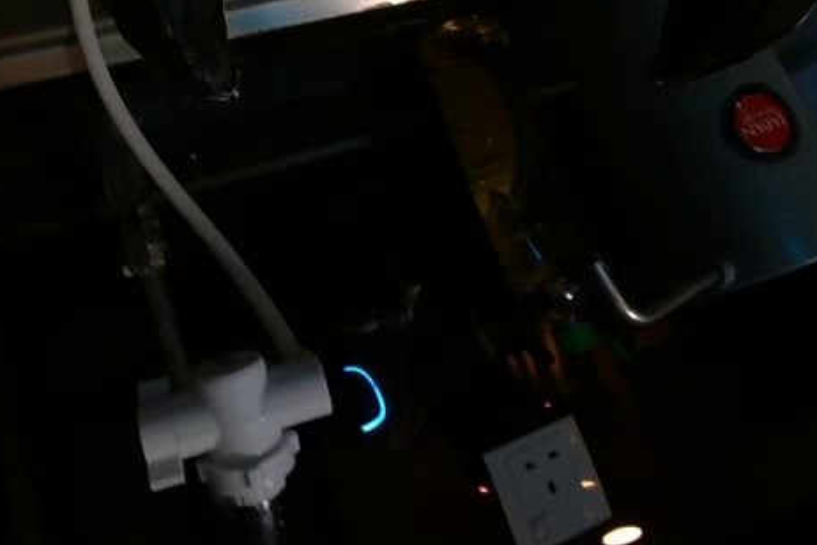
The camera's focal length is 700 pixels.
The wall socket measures 7.6 centimeters across.
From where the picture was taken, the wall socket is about 53.1 centimeters away.
